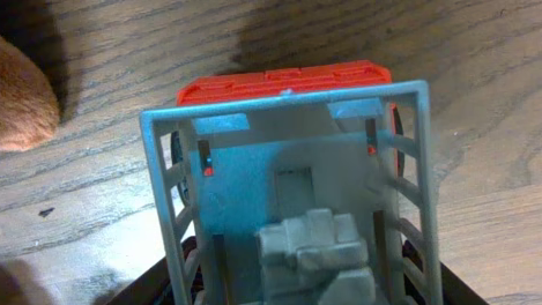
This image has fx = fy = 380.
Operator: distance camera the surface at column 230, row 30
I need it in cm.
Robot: 12.2
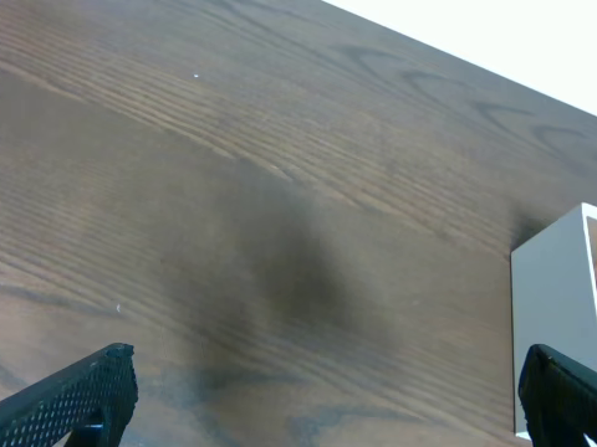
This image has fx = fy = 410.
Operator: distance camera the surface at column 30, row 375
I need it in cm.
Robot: 28.3
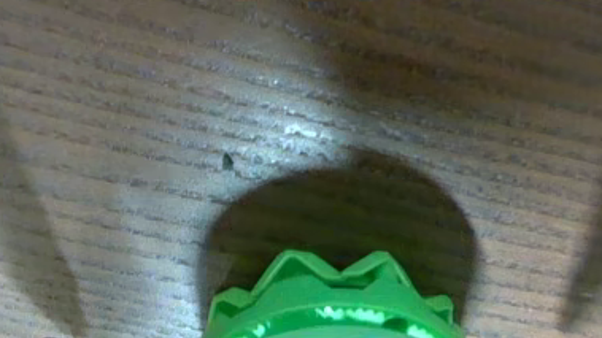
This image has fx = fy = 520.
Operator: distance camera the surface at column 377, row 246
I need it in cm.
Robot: 9.1
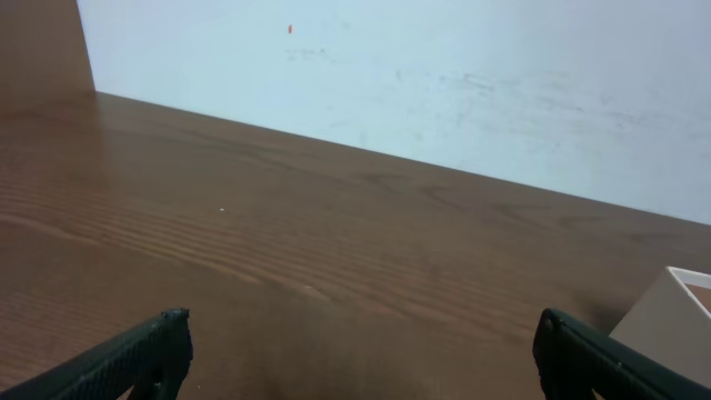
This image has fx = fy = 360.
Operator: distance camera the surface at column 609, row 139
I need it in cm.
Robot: 54.0
